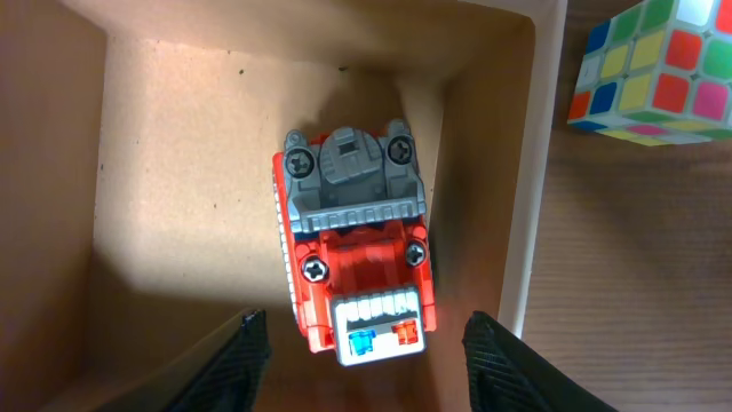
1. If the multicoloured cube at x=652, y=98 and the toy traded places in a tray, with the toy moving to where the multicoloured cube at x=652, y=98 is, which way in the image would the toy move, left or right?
right
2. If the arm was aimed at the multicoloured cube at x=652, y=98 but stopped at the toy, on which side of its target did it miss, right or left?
left
